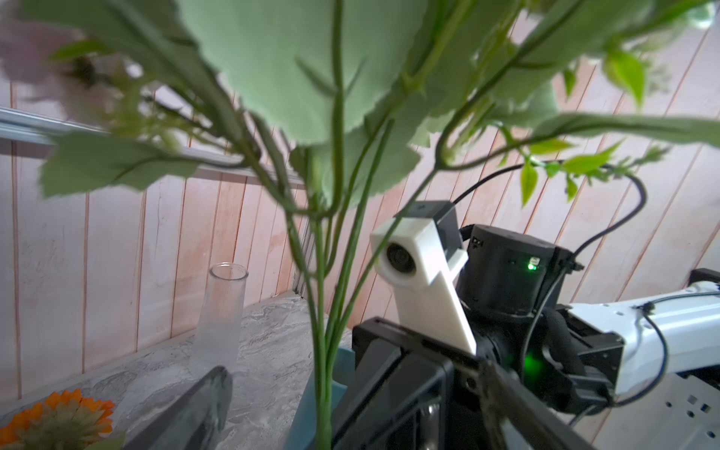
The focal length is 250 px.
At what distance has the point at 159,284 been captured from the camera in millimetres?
522

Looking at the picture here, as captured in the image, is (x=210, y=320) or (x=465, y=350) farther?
(x=210, y=320)

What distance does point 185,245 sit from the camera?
0.545m

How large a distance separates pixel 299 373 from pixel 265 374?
72mm

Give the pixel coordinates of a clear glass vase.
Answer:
(222, 315)

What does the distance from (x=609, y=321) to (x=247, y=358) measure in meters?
0.604

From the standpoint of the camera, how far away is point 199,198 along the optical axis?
1.780 ft

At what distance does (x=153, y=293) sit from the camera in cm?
51.6

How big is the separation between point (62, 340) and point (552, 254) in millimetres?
681

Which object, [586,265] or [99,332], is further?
[586,265]

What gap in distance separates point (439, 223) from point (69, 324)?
60.4 cm

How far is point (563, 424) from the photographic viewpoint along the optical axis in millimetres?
63

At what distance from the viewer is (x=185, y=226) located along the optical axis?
53.3 centimetres

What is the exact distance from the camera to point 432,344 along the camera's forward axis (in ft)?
0.505

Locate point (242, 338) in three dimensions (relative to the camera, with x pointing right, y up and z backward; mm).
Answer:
(-268, -240, -612)

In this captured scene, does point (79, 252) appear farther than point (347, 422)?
Yes

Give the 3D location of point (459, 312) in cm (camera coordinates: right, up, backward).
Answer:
(5.8, -4.1, -13.8)

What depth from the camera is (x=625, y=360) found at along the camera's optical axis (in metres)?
0.210
